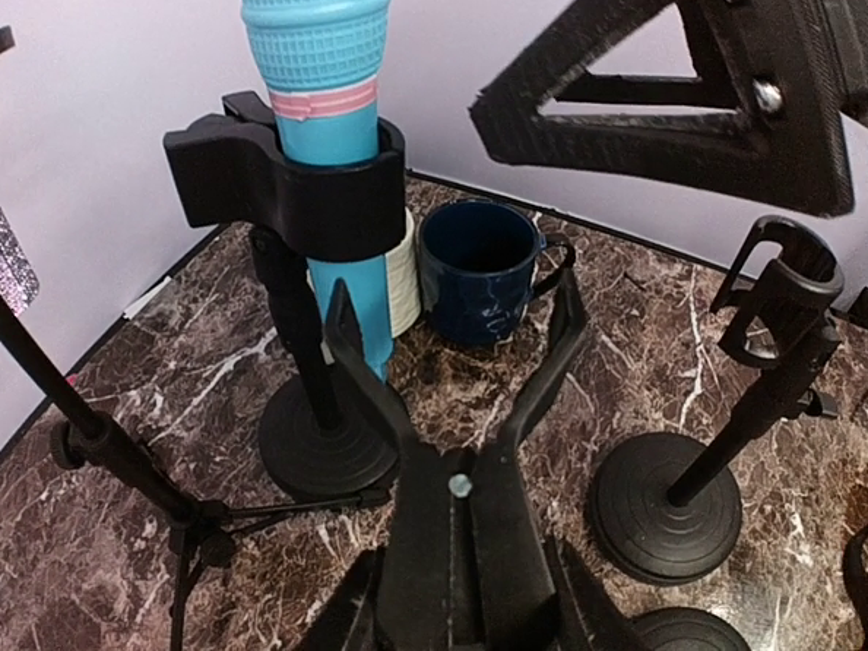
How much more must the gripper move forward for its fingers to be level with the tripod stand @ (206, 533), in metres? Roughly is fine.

0.10 m.

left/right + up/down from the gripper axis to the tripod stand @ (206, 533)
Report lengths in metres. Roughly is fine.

Left 0.14 m; down 0.12 m.

